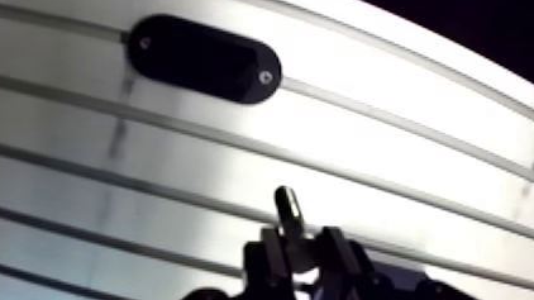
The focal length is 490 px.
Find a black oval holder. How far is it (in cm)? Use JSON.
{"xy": [204, 61], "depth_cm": 30.9}
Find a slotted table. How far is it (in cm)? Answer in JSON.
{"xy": [416, 120], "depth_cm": 34.1}
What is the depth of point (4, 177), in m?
0.337
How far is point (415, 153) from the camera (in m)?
0.350
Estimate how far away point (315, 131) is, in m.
0.339
